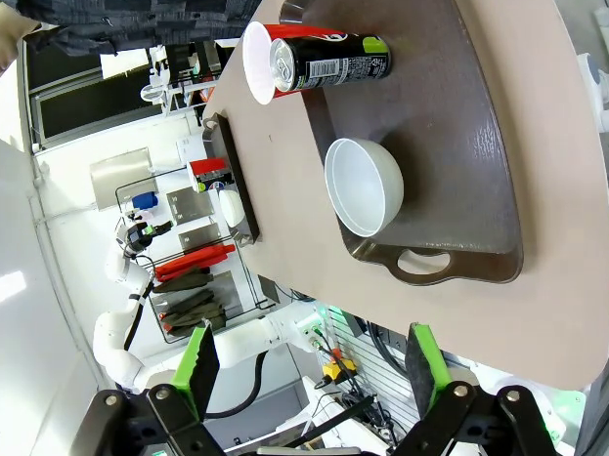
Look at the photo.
The bowl at (365, 185) sits 42.7cm from the camera.
Behind the surface at (91, 421), at a greater camera distance, sits the cup at (254, 64), by 35.2cm.
The distance from the surface at (3, 237) to the bowl at (365, 185) is 351.8cm.
Between the cup at (254, 64) and the can at (326, 61), the distance is 16.8cm.
The z-distance from the camera to the can at (326, 61) is 30.0cm.
The estimated depth of the surface at (179, 261) from the camera is 402.7cm.
